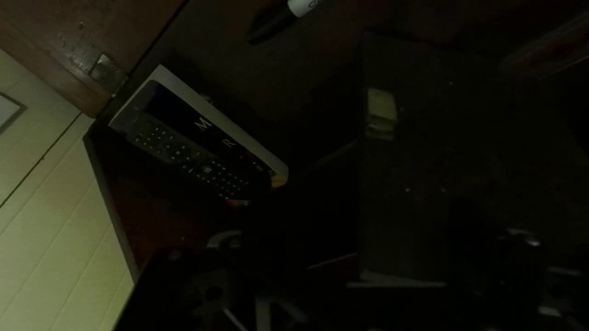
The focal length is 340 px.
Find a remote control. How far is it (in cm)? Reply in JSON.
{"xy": [193, 158], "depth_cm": 37.6}
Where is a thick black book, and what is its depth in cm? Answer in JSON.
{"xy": [184, 103], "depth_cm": 35.1}
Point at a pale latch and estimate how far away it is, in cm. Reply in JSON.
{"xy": [382, 108], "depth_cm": 23.1}
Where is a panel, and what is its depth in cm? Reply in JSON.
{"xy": [405, 170], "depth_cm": 19.9}
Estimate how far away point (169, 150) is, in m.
0.370
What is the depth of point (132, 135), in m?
0.352
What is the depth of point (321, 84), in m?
0.346
